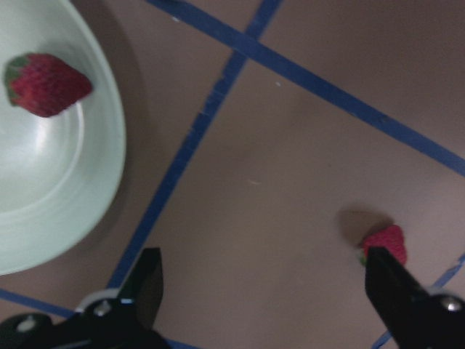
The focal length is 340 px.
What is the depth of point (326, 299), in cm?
27.9
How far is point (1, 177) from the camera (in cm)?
20.8
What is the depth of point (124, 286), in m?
0.113
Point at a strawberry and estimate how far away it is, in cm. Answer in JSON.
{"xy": [42, 85], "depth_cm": 16.3}
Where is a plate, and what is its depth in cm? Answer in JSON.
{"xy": [62, 161], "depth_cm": 20.5}
